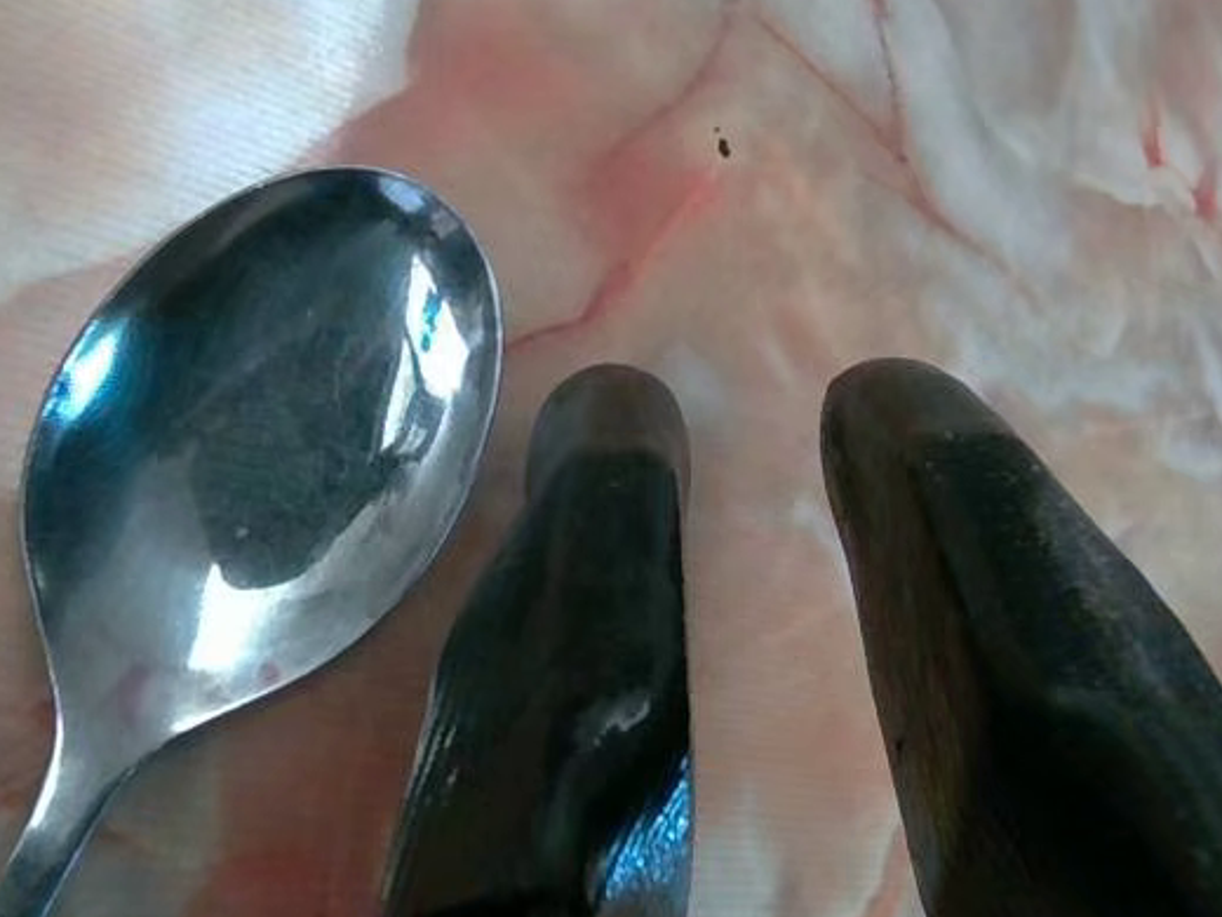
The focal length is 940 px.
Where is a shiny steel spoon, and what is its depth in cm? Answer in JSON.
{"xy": [252, 440], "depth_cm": 9.7}
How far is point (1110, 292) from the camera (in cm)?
20.4
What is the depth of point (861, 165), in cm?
17.0
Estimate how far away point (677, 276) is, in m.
0.142
